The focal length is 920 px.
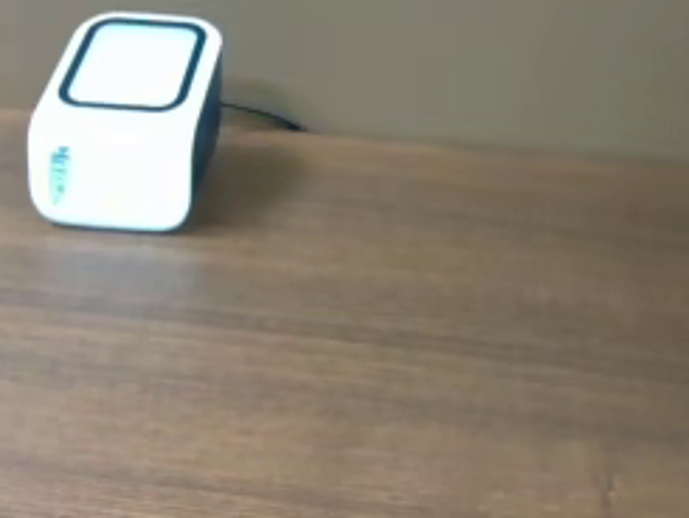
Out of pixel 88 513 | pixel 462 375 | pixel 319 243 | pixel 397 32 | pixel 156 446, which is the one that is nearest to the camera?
pixel 88 513

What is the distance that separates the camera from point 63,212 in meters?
0.512

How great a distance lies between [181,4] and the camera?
609 millimetres

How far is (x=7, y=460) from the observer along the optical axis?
366 millimetres

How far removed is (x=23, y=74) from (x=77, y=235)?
199 millimetres

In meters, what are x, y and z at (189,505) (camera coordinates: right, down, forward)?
(-0.055, 0.089, 0.347)

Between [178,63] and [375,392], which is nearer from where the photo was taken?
[375,392]

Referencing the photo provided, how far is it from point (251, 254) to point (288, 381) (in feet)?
0.352

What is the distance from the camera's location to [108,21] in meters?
0.555

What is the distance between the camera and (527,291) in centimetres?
47.4

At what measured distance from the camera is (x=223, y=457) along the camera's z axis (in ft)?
1.210

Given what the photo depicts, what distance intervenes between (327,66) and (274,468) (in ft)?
1.089

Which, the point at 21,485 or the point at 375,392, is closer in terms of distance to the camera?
the point at 21,485

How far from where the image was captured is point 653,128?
0.612 m

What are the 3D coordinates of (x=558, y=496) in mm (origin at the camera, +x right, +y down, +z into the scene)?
(82, 90, 353)

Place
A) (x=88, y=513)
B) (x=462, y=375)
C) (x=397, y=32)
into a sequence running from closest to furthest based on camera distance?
(x=88, y=513) → (x=462, y=375) → (x=397, y=32)

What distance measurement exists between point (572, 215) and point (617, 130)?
0.107 m

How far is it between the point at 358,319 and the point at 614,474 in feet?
0.472

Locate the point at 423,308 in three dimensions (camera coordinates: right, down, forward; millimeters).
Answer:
(40, 24, 460)

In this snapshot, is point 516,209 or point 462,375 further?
point 516,209

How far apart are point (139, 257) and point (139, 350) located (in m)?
0.080

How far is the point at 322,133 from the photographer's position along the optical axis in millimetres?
638

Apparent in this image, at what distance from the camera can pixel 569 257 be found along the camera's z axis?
50.4cm
